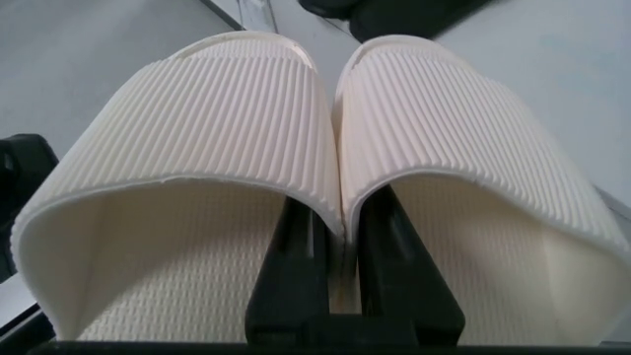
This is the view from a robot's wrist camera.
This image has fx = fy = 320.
Operator: Guess how far pixel 605,35 is from the lens. [cm]
Robot: approx. 32.7cm
Operator: Need depth of pixel 576,152 from the camera. [cm]
Robot: approx. 27.3cm
Operator: Give an estimate of the distance between pixel 387,24 and pixel 548,61. [cm]
Robot: approx. 16.3cm
Operator: Depth to pixel 387,24, please. [cm]
Robot: approx. 32.7cm
Operator: Identify whichever of pixel 286,30 and pixel 615,87 lies farther from the camera.
Robot: pixel 286,30
